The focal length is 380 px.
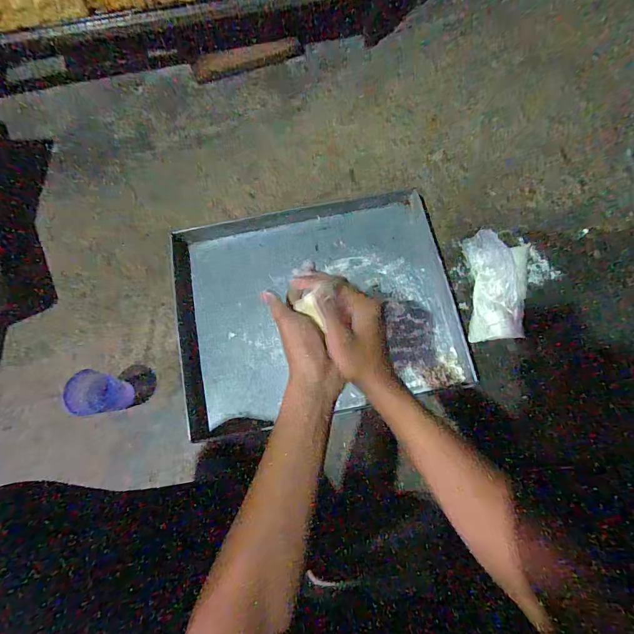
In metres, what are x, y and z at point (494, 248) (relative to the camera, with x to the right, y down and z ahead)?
(0.337, -0.130, 0.718)

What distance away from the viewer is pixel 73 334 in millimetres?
761

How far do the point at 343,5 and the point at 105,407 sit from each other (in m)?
0.961

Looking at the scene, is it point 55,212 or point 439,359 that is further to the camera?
point 55,212

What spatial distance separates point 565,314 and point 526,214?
250 mm

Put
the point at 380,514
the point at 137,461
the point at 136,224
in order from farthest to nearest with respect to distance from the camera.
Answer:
1. the point at 136,224
2. the point at 137,461
3. the point at 380,514

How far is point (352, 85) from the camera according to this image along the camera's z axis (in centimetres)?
89.2

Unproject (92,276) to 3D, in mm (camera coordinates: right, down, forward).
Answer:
(-471, -86, 794)

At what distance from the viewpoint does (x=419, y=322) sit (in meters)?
0.745

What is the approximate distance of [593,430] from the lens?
45.4cm

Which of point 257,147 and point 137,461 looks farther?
point 257,147

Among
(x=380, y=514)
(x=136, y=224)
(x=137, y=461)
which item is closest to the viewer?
(x=380, y=514)

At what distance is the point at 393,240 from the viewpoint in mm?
799

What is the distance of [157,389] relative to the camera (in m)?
0.729

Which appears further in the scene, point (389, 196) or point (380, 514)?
point (389, 196)

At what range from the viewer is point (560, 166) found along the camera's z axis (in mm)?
818

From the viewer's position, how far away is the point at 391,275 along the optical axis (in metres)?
0.775

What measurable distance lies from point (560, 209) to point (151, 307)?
0.903 m

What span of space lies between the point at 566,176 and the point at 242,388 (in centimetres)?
81.1

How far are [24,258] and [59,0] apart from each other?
1.746ft

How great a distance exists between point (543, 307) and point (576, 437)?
0.382 m

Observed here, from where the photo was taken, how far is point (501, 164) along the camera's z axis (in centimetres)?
84.5

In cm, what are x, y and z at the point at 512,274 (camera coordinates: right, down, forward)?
(36.4, -8.0, 70.4)
